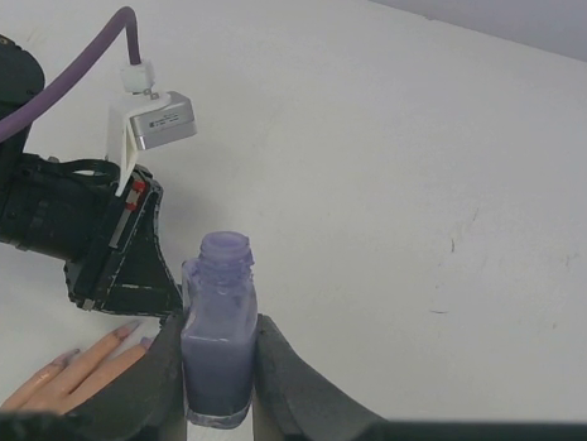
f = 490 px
Determine the length of the purple bottle. Answer: 5 centimetres
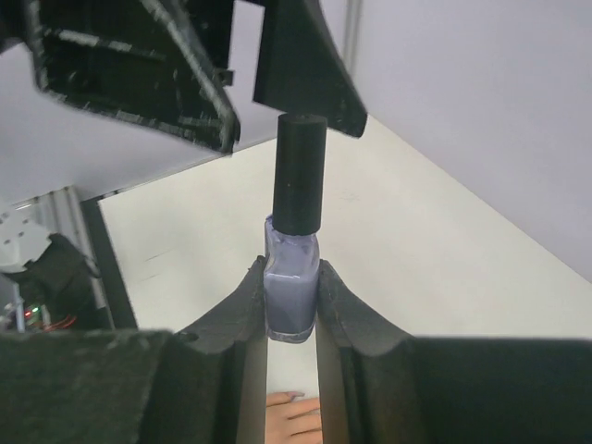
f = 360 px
Determine the length of the likely slippery purple bottle. Answer: 7 centimetres
